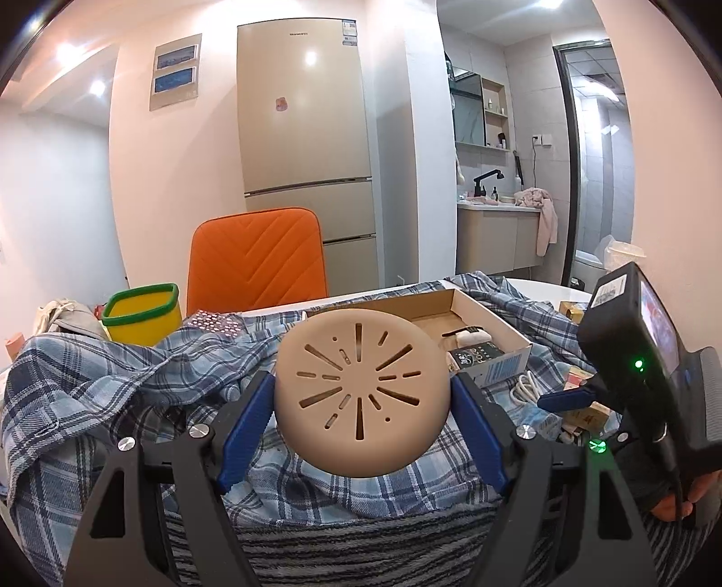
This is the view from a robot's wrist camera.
**Question:** Which sits closer to the camera, the spot at x=348, y=69 or the spot at x=293, y=218, in this frame?
A: the spot at x=348, y=69
B: the spot at x=293, y=218
**Answer:** B

**Question:** Tell me how far into the scene the spot at x=310, y=220 sits, measured from the camera.
A: 0.547m
B: 1.128m
**Answer:** A

**Question:** Please tell me the depth of the spot at x=196, y=317 as seen from the camera.
A: 0.131m
B: 0.191m
C: 0.402m
D: 0.277m
**Answer:** C

**Question:** Which is at a greater distance from the camera, the spot at x=437, y=281 or the spot at x=169, y=141?
A: the spot at x=437, y=281
B: the spot at x=169, y=141
**Answer:** B

**Question:** The spot at x=373, y=172 is less than 0.7m from camera, true?
A: Yes
B: No
**Answer:** B

**Question:** If you stretched a string from the spot at x=169, y=141 straight to the spot at x=437, y=281, how long would it be?
A: 1.617m
B: 3.347m
**Answer:** A

**Question:** Distance between the spot at x=196, y=317 and the spot at x=310, y=220 please
A: 2.204m
B: 1.127m
C: 0.294m
D: 0.576m
**Answer:** C

**Question:** How long would a straight line from the spot at x=348, y=69 to the spot at x=293, y=218 be?
A: 0.868m
B: 0.461m
**Answer:** A

